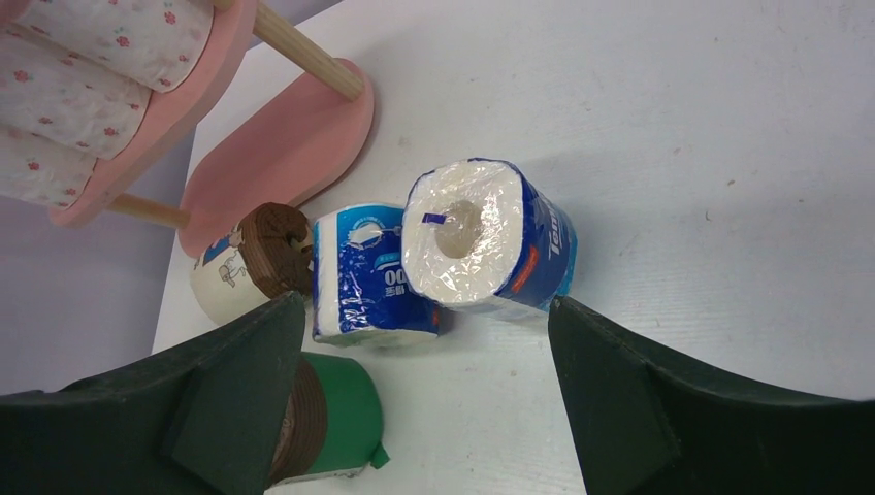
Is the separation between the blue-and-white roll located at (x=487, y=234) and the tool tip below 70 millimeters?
no

